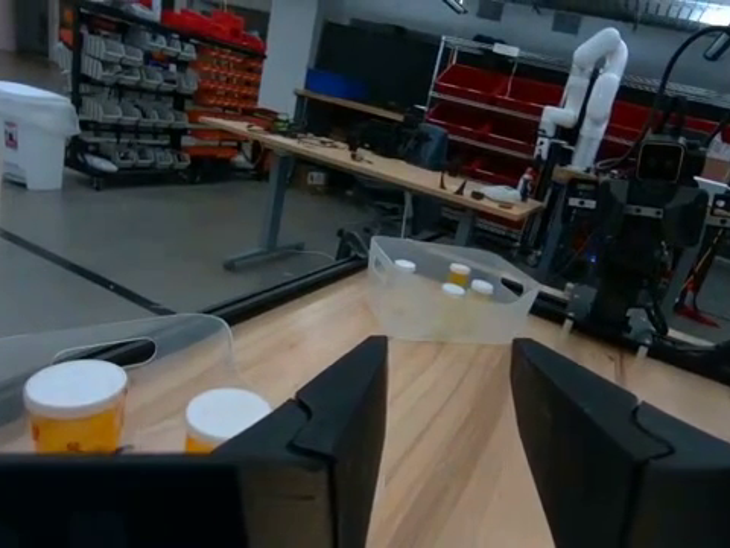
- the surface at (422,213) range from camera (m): 3.29
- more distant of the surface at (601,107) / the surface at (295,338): surface at (601,107)
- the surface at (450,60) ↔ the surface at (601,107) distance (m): 2.54
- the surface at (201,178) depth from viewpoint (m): 4.56
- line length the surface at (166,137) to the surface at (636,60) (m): 4.04
